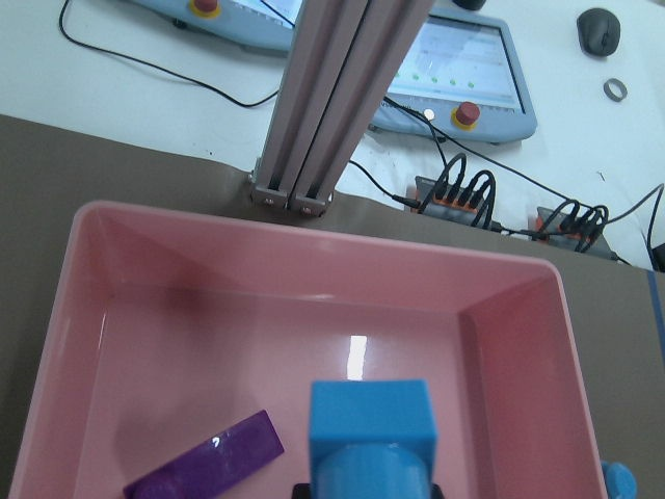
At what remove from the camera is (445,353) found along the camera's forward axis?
414mm

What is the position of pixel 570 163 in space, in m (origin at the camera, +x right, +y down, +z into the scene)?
(0.358, -0.133, 0.727)

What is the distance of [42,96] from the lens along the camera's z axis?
0.53 meters

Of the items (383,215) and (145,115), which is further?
(145,115)

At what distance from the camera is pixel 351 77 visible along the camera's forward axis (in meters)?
0.29

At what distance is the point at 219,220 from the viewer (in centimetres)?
29.3

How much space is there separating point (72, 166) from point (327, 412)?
33.6 centimetres

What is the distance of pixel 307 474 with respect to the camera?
1.126ft

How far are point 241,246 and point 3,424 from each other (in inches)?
7.39

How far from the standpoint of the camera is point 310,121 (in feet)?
1.05

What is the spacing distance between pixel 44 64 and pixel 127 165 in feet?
0.82

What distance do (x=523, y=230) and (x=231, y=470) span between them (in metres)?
0.47

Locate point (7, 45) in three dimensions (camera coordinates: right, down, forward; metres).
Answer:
(-0.365, -0.232, 0.538)

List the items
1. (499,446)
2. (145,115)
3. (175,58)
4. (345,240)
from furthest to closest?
1. (175,58)
2. (145,115)
3. (499,446)
4. (345,240)

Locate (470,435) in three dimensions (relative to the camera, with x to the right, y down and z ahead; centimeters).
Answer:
(11.1, 14.8, 39.0)

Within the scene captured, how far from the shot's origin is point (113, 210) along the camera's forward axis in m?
0.28

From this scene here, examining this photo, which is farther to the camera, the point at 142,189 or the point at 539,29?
the point at 539,29

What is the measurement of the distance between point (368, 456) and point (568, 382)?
9.43 inches

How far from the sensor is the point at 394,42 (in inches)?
10.39

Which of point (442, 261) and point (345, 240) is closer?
point (345, 240)

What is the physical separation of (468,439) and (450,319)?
0.10 m

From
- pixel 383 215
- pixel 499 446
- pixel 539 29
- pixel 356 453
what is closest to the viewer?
pixel 356 453

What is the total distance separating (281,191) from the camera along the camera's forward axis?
40.2 centimetres
